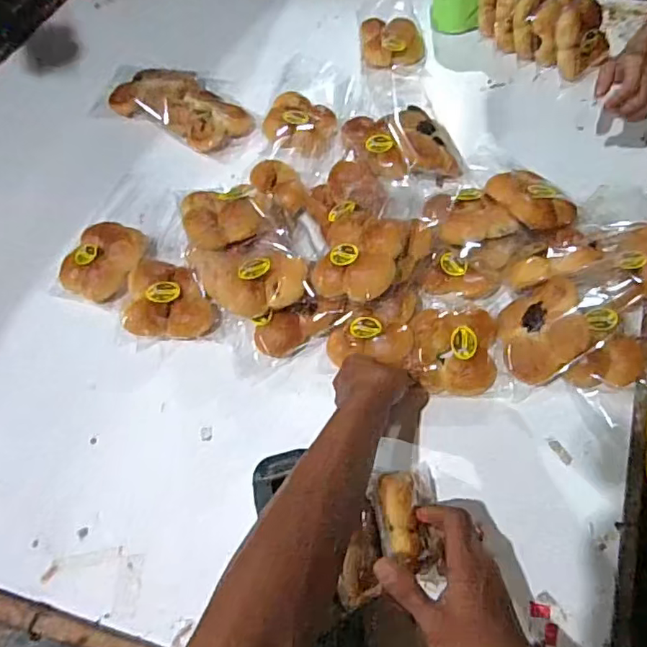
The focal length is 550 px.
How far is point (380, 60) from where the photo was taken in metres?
0.92

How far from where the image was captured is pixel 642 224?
0.69 metres

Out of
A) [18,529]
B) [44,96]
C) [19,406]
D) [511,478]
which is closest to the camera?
[511,478]

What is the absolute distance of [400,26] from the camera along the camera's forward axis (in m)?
0.99

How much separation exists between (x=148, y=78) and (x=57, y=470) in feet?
2.04

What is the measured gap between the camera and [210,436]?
2.282 ft

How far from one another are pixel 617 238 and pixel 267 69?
25.68 inches

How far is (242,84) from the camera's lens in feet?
3.17

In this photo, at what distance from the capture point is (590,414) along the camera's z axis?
612mm

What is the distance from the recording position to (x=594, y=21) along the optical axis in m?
0.80

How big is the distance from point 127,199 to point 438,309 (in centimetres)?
49.6

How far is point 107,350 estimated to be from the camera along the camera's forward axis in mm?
762

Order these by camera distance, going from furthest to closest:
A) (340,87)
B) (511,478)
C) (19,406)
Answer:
(340,87) > (19,406) > (511,478)

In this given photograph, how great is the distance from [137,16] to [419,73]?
1.925 feet

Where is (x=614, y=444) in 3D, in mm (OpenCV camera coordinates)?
(334, 139, 596)

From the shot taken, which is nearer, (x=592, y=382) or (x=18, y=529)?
(x=592, y=382)

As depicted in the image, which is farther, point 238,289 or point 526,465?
point 238,289

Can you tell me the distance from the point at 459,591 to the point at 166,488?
366 millimetres

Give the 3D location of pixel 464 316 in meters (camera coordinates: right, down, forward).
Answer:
(0.176, -0.009, 0.664)

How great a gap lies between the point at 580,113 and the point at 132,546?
2.814ft

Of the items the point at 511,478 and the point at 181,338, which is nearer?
the point at 511,478

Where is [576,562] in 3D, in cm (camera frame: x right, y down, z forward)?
(26.7, 25.1, 56.0)

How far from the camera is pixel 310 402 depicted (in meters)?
0.69
